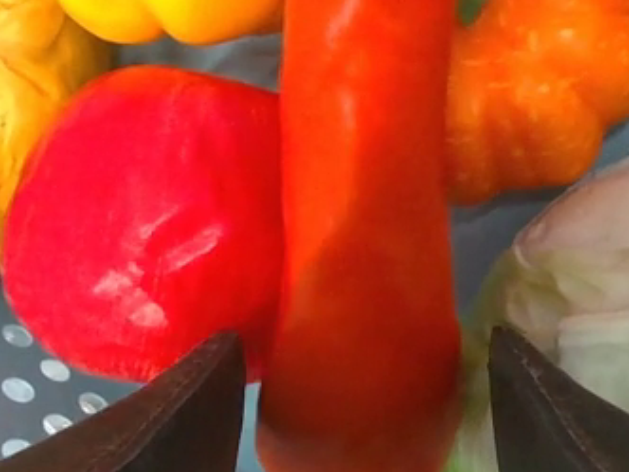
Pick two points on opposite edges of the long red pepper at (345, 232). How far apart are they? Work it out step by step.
True span ~ 2.8 cm
Edges: (285, 228), (447, 239)
Span in pixels = sqrt((447 - 285)**2 + (239 - 228)**2) = 162 px
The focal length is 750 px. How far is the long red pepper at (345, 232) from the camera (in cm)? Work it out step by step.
Distance from the camera = focal length * true span / span in pixels = 750 * 2.8 / 162 = 13.0 cm
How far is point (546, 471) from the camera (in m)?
0.094
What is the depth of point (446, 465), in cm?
14.9
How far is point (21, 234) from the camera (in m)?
0.150
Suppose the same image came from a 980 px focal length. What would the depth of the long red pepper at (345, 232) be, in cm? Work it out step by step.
Distance from the camera = focal length * true span / span in pixels = 980 * 2.8 / 162 = 16.9 cm
